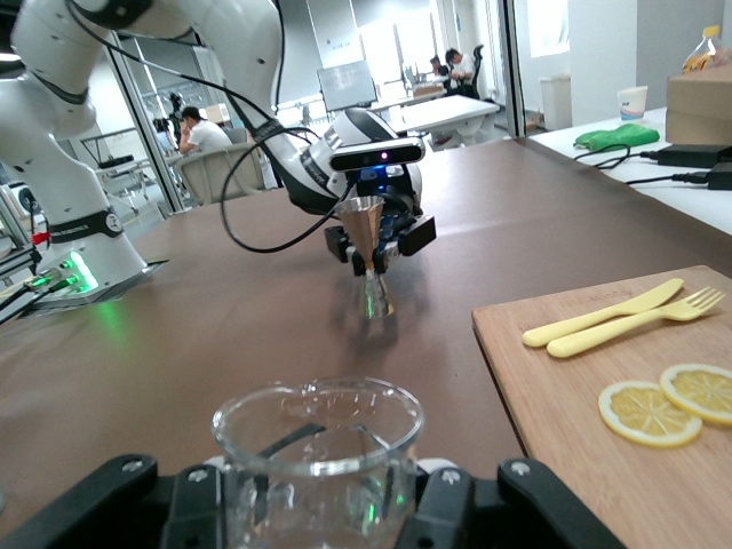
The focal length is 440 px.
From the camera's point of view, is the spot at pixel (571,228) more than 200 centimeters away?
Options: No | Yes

No

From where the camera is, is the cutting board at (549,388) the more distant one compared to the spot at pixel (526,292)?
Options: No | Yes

No

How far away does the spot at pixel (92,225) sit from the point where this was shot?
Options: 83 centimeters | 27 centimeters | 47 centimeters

83 centimeters

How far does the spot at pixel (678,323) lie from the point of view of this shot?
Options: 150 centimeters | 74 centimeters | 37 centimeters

37 centimeters

